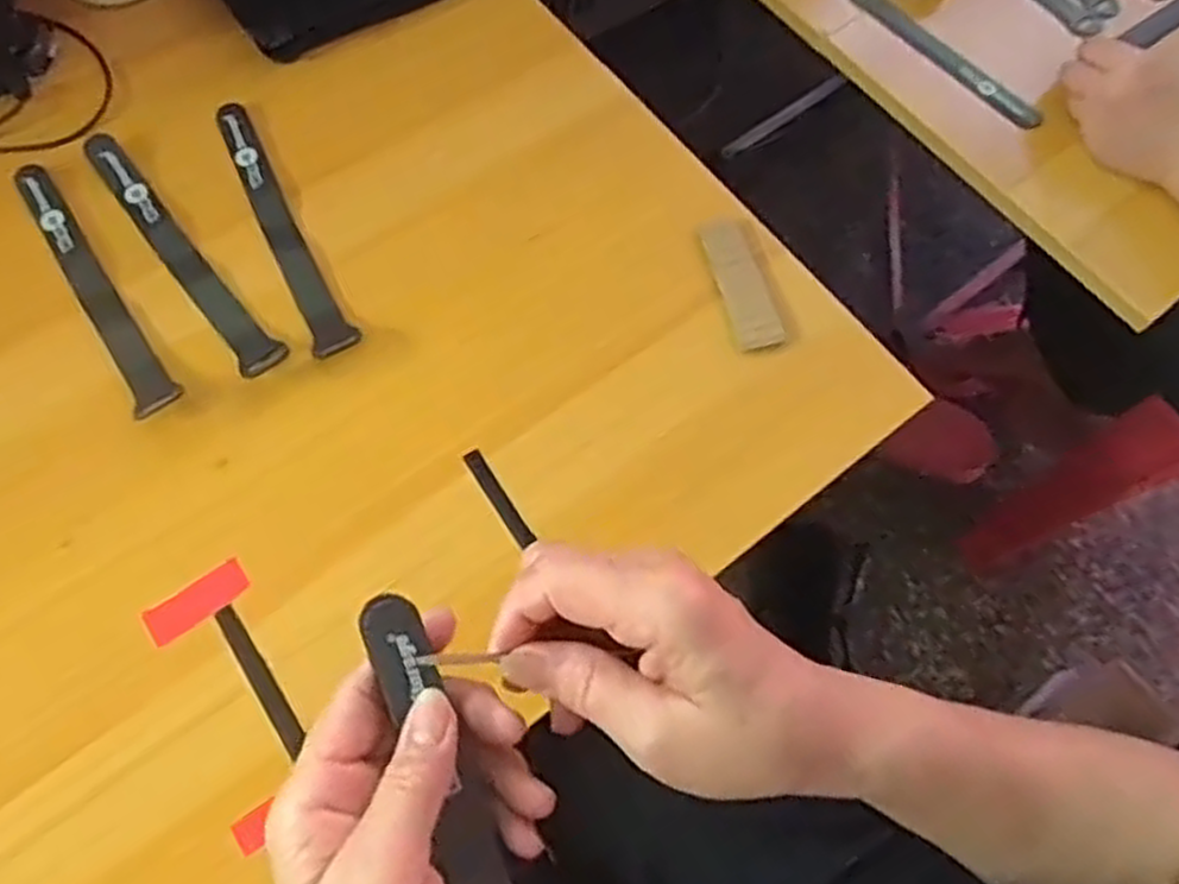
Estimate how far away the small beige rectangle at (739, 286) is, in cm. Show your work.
Edges: (719, 219), (768, 351)
True size ≈ 8.2 cm
Apparent size = √((768 - 719)² + (351 - 219)²) = 141 px
Focal length ≈ 920 px
Distance from the camera = focal length · true size / apparent size = 920 · 8.2 / 141 = 53.5 cm
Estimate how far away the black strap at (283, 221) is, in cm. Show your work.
Edges: (219, 107), (341, 353)
True size ≈ 15.8 cm
Apparent size = √((341 - 219)² + (353 - 107)²) = 275 px
Distance from the camera = focal length · true size / apparent size = 920 · 15.8 / 275 = 52.9 cm
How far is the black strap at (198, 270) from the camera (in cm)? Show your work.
Edges: (85, 142), (272, 369)
True size ≈ 16.6 cm
Apparent size = √((272 - 85)² + (369 - 142)²) = 294 px
Distance from the camera = focal length · true size / apparent size = 920 · 16.6 / 294 = 51.9 cm
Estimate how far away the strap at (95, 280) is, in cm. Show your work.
Edges: (34, 165), (163, 410)
True size ≈ 15.1 cm
Apparent size = √((163 - 34)² + (410 - 165)²) = 277 px
Distance from the camera = focal length · true size / apparent size = 920 · 15.1 / 277 = 50.2 cm
